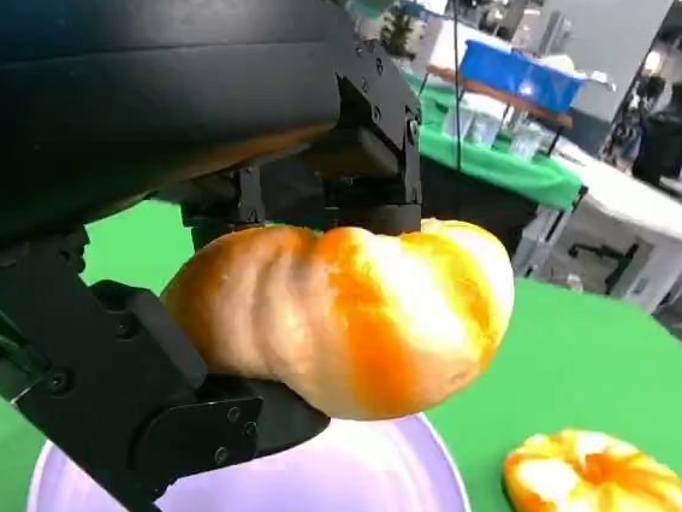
1. Please report the distance between the lens and the surface at (x=129, y=236).
16.1 inches
2. Please report the distance between the lens and the surface at (x=72, y=92).
2.2 inches
3. Please report the distance between the lens and the surface at (x=520, y=445).
12.7 inches
4. Please report the distance between the lens and the surface at (x=439, y=54).
81.4 inches
5. Please report the distance between the lens and the surface at (x=208, y=76).
2.6 inches
6. Please report the distance between the lens and the surface at (x=586, y=417).
14.8 inches
